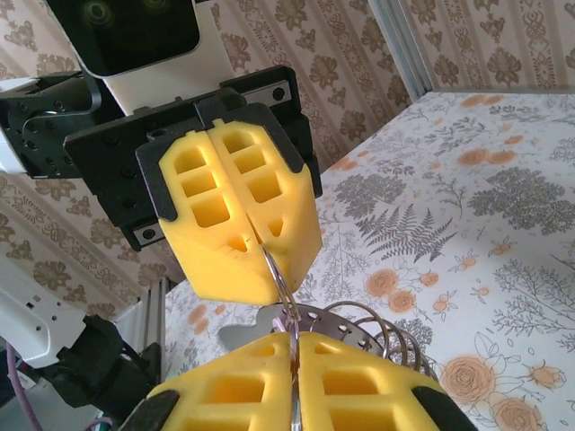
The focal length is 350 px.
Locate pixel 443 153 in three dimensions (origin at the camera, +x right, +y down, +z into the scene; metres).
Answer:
(0.242, -0.098, 0.551)

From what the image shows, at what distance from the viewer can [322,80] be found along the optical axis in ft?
2.479

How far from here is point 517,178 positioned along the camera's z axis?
42.3 centimetres

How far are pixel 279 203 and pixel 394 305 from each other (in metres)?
0.314

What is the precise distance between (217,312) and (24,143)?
40.2cm

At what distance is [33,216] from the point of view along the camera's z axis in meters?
0.660

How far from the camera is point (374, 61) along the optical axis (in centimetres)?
77.8

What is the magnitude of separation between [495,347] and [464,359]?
1.06 inches

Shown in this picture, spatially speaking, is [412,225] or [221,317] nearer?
[412,225]

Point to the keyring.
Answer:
[280,280]

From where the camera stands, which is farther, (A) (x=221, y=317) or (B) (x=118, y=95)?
(A) (x=221, y=317)

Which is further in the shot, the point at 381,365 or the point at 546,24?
the point at 546,24

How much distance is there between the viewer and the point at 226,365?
73 millimetres

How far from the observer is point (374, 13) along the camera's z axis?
0.742 metres

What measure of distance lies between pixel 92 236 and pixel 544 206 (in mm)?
754

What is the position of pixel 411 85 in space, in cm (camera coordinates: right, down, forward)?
(28.2, -30.0, 80.8)

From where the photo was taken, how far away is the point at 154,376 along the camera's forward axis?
0.511 metres

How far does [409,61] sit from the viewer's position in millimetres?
779
